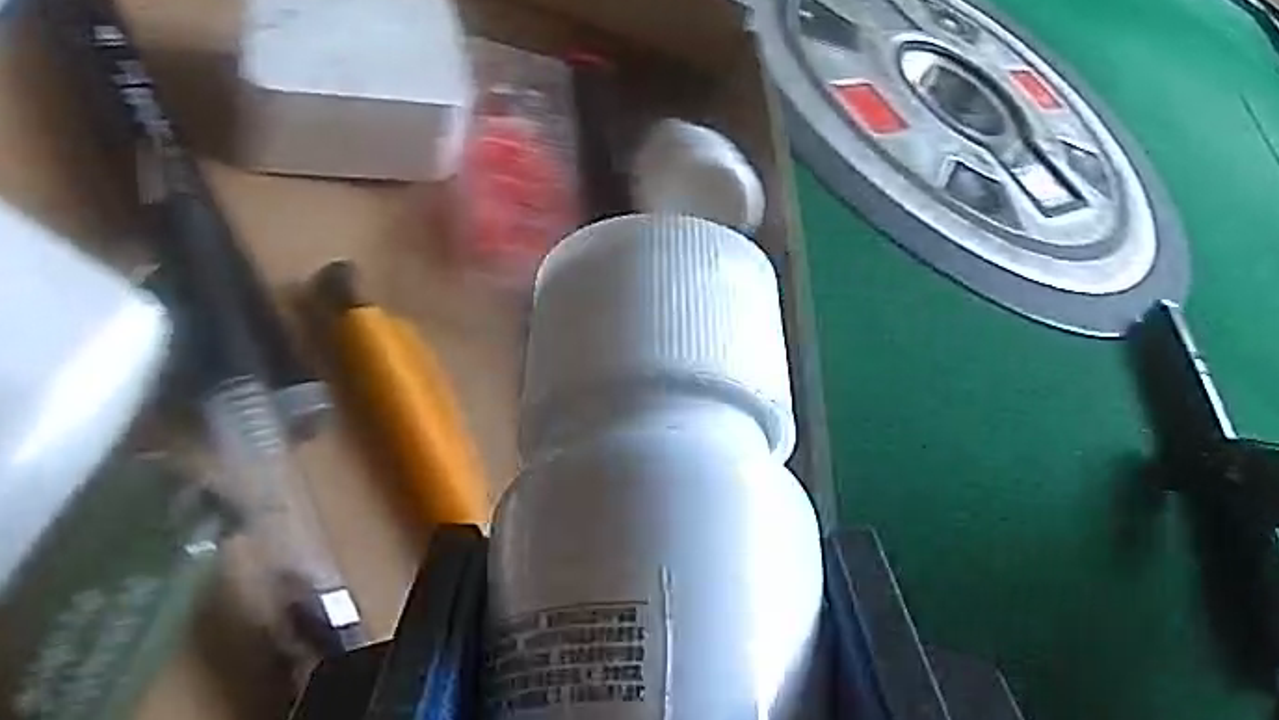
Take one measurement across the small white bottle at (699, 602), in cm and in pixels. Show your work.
Actual size ≈ 3.0 cm
Edges: (489, 602), (820, 602)
Size in pixels = 820 - 489 = 331 px
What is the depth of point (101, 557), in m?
0.151
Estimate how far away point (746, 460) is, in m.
0.105
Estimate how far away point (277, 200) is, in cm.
23.7
